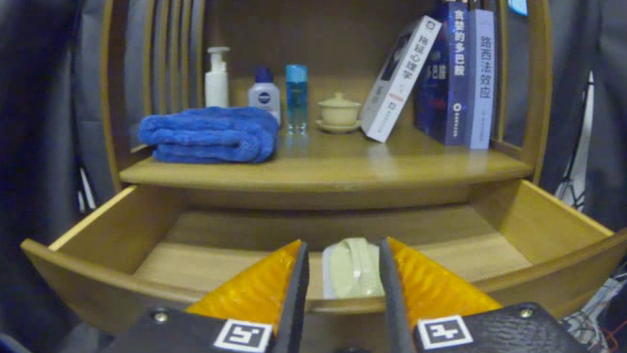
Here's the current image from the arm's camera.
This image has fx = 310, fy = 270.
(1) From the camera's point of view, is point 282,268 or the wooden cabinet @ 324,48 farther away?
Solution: It would be the wooden cabinet @ 324,48.
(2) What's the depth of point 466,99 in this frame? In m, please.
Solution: The camera is 0.429 metres from point 466,99.
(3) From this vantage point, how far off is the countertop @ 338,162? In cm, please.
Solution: Close to 39.7 centimetres.
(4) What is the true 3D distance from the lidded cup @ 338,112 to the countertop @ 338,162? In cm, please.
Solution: I'd say 18.5 centimetres.
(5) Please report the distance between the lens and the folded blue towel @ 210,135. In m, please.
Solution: 0.367 metres, roughly.
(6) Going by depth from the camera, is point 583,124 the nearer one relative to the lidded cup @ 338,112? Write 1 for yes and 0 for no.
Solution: 0
